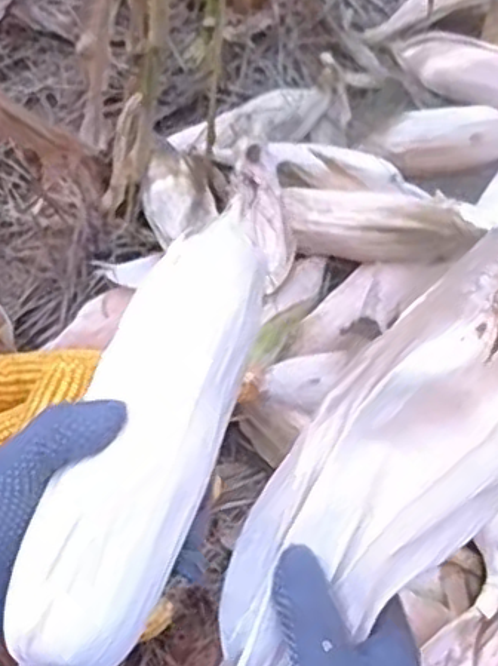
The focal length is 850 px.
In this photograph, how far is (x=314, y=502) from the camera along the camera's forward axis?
1.187 feet

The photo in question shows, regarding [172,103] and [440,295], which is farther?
[172,103]

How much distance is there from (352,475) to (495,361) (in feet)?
0.25

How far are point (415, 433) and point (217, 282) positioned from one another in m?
0.10

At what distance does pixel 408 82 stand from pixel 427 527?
3.286ft

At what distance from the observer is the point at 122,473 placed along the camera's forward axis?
33.7cm

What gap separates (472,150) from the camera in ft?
3.66

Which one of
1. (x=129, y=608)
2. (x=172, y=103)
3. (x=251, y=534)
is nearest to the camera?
(x=129, y=608)

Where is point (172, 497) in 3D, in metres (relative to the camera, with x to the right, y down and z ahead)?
(-0.031, 0.068, 0.343)

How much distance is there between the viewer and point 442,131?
109.2 centimetres

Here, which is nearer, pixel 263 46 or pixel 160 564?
pixel 160 564

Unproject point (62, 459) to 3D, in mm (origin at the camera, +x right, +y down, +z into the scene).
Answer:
(-76, 52, 341)

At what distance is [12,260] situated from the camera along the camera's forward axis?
106.1 centimetres

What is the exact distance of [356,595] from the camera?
0.35 meters

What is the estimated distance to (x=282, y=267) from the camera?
3.099ft

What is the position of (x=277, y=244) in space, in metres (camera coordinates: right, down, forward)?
(0.030, -0.094, 0.941)

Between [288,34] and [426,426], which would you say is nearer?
[426,426]

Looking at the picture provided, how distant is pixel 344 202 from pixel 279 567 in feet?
2.26

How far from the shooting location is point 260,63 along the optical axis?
1179 millimetres

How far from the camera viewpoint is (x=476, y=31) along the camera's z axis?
1.21 m

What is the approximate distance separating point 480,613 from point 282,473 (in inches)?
19.04

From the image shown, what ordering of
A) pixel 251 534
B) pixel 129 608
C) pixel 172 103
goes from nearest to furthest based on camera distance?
pixel 129 608
pixel 251 534
pixel 172 103

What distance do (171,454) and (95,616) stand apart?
0.07m
